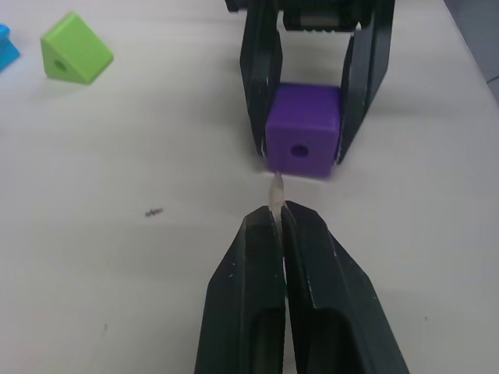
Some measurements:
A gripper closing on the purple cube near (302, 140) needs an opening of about 0.029m.
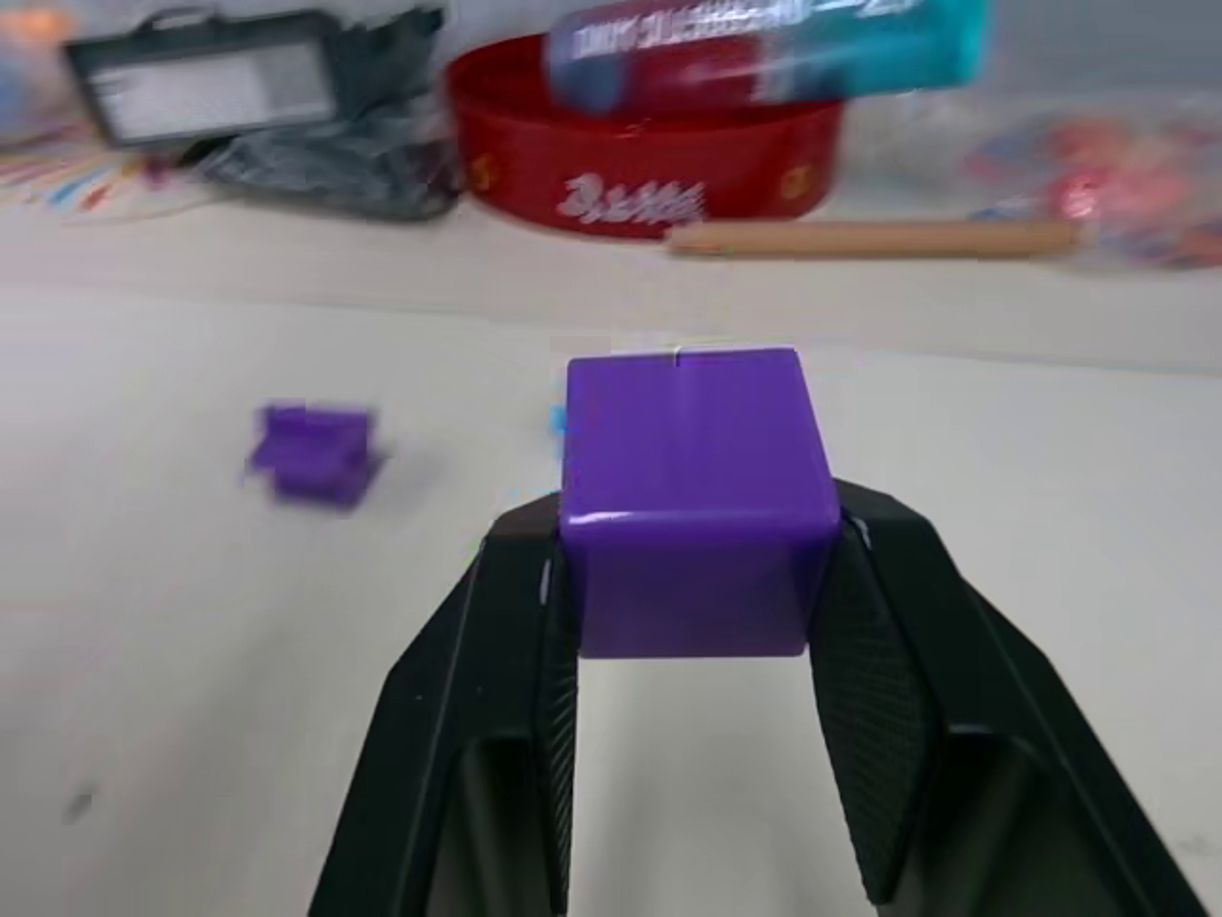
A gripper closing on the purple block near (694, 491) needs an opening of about 0.029m.
